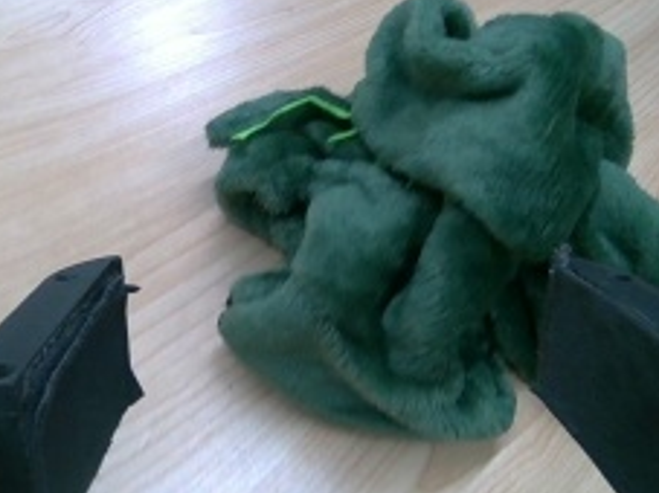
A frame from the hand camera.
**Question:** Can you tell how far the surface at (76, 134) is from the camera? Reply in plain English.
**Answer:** I'd say 26.7 cm.

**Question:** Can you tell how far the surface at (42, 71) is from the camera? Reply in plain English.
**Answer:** I'd say 28.8 cm.

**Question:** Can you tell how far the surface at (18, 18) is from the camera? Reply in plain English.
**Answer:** I'd say 30.9 cm.

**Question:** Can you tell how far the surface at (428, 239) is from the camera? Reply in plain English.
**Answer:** I'd say 17.4 cm.

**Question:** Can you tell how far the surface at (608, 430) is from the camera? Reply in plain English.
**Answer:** I'd say 8.8 cm.

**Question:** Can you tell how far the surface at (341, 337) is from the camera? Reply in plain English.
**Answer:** I'd say 17.9 cm.

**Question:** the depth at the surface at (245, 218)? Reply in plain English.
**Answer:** Approximately 24.1 cm.

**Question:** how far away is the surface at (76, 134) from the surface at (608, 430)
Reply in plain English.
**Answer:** Best guess: 24.3 cm.

